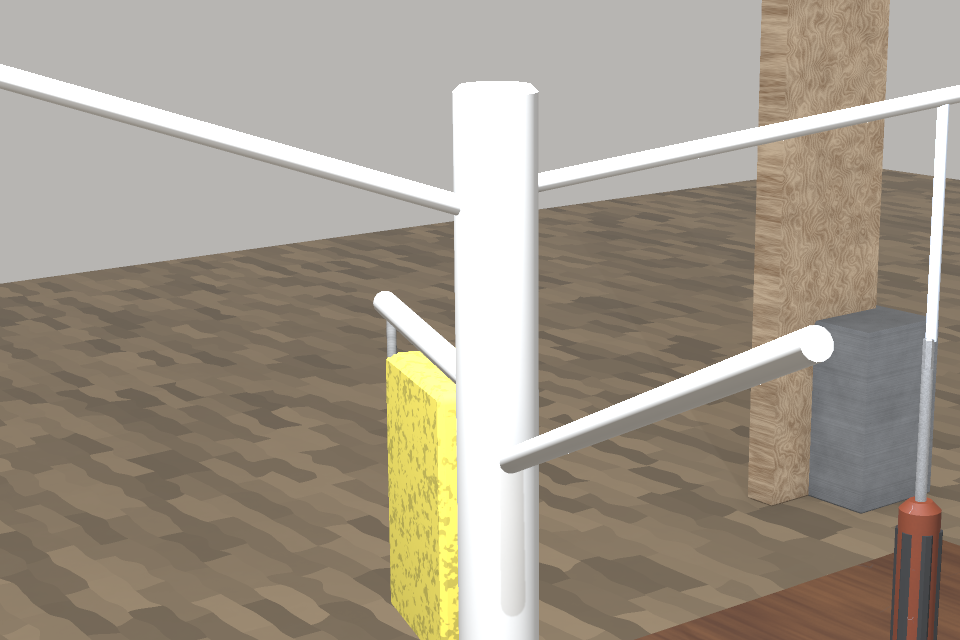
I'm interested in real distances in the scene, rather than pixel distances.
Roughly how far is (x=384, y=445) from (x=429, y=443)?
2.59 meters

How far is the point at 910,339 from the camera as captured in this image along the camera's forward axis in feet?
9.11

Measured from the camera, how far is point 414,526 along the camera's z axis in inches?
24.02

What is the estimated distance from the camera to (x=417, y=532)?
607 mm

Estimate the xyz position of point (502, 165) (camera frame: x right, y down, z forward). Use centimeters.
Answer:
(0.6, -4.3, 49.3)

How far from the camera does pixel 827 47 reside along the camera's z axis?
2.71 meters

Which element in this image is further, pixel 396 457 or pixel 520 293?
pixel 396 457

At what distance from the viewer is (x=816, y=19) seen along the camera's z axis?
2679 mm

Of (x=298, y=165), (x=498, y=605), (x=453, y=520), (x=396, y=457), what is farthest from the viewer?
(x=396, y=457)

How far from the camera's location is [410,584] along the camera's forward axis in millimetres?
621

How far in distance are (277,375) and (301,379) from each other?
63 mm

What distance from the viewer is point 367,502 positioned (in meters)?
2.86

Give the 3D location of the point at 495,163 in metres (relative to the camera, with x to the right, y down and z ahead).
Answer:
(0.004, -0.044, 0.493)

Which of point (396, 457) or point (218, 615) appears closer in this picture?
point (396, 457)

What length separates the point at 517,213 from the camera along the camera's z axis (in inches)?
19.58

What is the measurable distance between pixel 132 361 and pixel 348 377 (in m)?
0.50

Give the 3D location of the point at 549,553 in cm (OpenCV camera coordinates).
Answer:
(10.4, 35.1, 262.8)

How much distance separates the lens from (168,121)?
46.8 centimetres

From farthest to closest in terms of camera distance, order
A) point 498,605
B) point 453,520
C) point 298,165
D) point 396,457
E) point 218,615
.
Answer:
point 218,615 → point 396,457 → point 453,520 → point 498,605 → point 298,165

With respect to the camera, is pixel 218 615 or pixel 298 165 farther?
pixel 218 615

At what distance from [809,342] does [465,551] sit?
208mm

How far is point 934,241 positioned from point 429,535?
0.19m

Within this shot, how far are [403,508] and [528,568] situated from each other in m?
0.11
